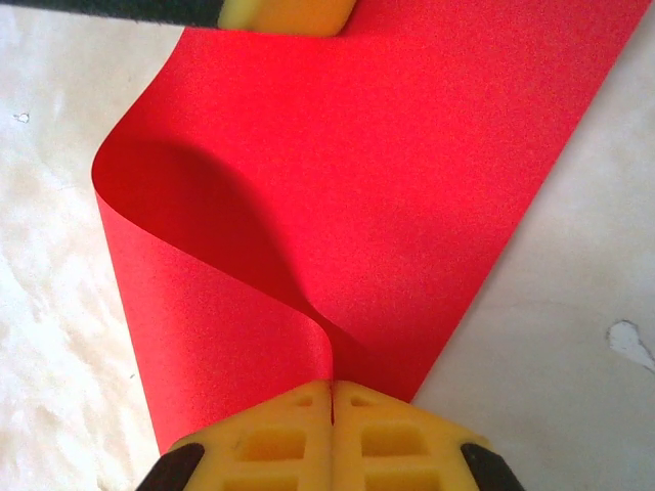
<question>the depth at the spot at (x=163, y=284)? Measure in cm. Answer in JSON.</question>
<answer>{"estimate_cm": 10.3}</answer>
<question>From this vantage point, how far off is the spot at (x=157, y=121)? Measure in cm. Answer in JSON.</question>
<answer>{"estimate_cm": 10.8}</answer>
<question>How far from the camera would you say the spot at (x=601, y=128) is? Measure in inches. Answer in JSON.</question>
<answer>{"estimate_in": 2.9}</answer>
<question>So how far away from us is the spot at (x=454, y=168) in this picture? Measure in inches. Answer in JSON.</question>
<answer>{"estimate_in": 3.2}</answer>
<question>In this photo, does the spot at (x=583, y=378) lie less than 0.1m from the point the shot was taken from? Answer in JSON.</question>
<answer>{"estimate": true}</answer>
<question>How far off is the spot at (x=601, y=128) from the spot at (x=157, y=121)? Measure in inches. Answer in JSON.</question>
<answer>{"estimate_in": 4.1}</answer>
